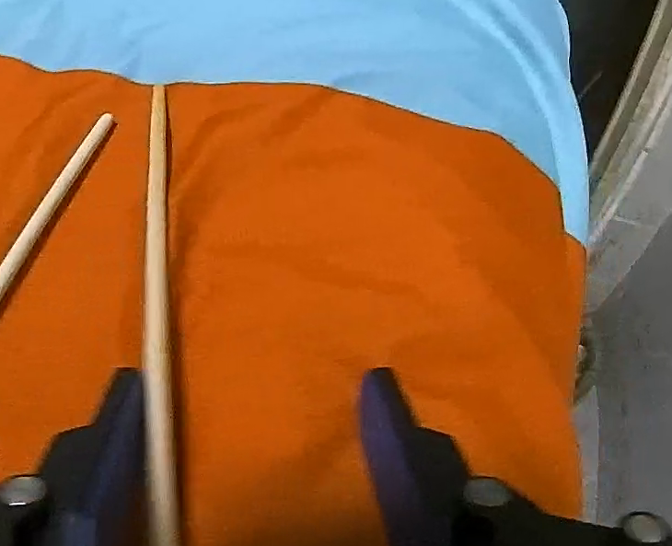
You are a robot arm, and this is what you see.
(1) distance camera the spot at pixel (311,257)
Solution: 0.147m
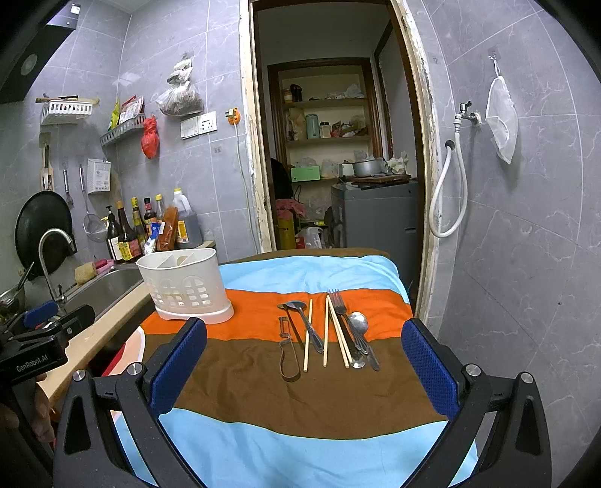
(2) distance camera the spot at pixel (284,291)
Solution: 0.493m
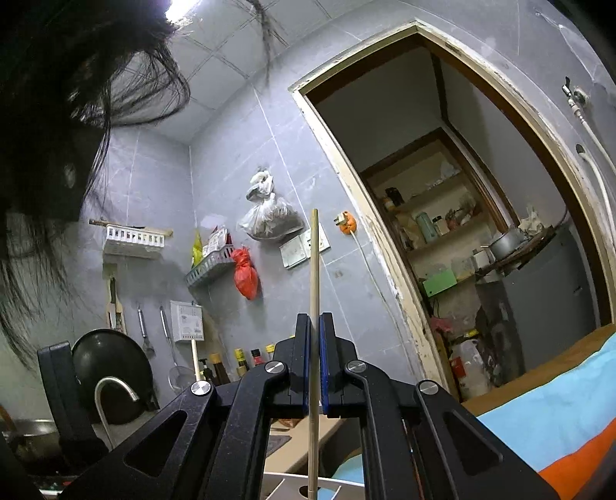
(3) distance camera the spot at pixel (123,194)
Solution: 0.799m
